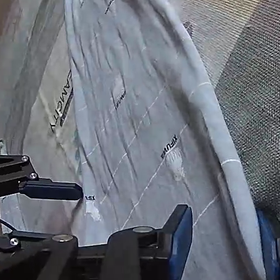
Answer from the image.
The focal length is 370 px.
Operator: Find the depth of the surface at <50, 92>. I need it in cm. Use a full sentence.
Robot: The surface at <50, 92> sits 45.8 cm from the camera.
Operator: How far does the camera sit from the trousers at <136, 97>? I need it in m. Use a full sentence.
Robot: Relative to the camera, the trousers at <136, 97> sits at a depth of 0.274 m.
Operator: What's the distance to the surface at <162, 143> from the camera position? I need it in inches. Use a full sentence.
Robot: The surface at <162, 143> appears at a camera distance of 9.1 in.
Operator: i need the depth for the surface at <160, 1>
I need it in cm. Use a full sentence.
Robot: The distance between the lens and the surface at <160, 1> is 26.4 cm.
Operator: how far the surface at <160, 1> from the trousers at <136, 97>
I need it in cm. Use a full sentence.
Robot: The direct distance between the surface at <160, 1> and the trousers at <136, 97> works out to 7.4 cm.
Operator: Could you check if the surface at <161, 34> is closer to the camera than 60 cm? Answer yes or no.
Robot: Yes.
